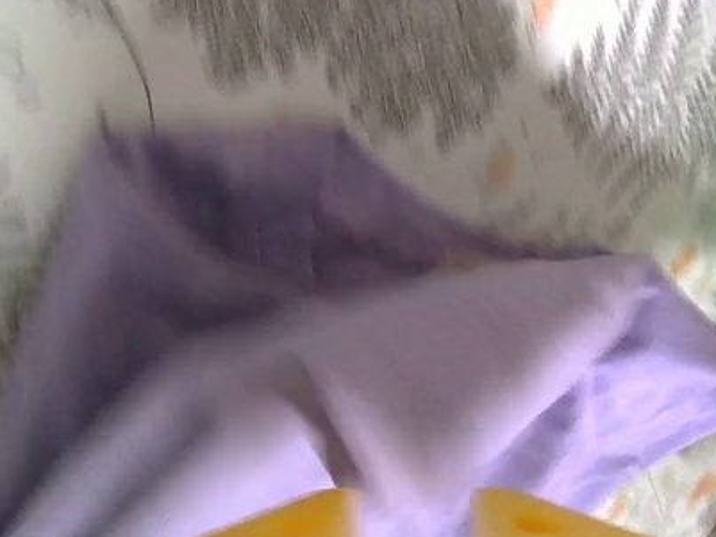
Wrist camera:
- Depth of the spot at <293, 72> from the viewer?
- ~173 millimetres.
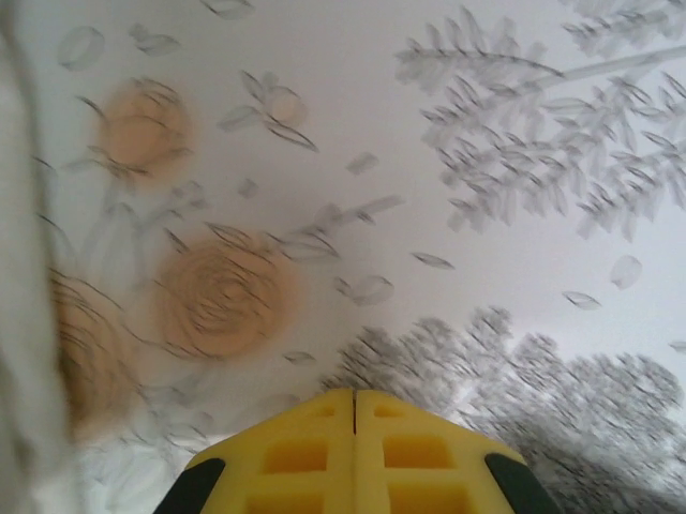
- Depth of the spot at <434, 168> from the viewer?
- ~91 millimetres.
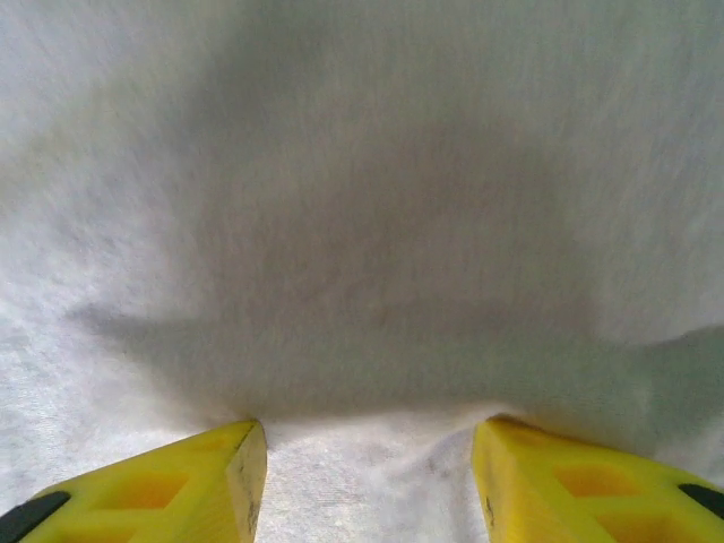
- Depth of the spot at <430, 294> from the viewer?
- ~84 millimetres.
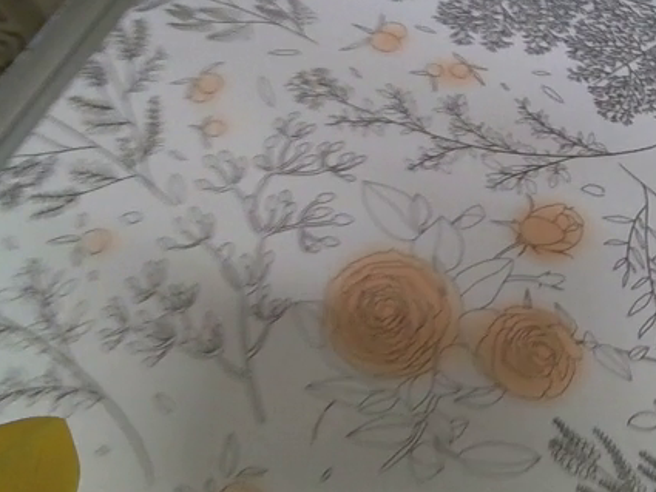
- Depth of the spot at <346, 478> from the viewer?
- ~160 millimetres.
